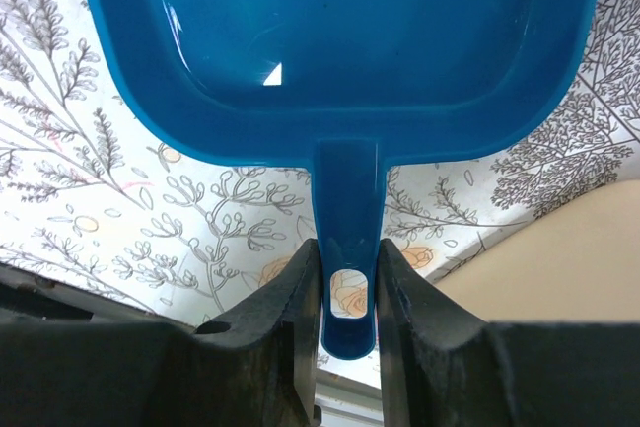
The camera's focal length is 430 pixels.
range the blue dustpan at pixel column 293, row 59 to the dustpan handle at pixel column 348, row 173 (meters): 0.038
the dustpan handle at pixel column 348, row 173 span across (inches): 0.7
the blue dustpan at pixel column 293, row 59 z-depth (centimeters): 12.7
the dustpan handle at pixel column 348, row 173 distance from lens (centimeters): 12.1
